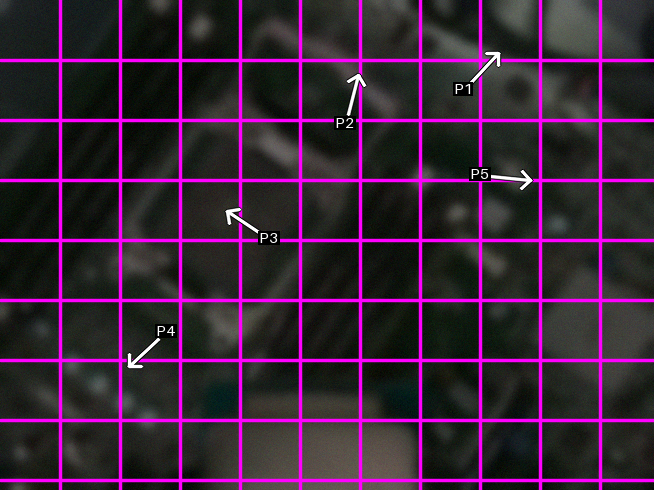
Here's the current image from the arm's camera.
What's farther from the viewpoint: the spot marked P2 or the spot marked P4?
the spot marked P4

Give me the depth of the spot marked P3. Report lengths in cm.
34.0 cm

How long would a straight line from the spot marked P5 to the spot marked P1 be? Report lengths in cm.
5.8 cm

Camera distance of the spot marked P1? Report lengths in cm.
34.9 cm

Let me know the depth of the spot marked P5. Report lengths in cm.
35.2 cm

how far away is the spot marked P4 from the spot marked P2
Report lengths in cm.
16.2 cm

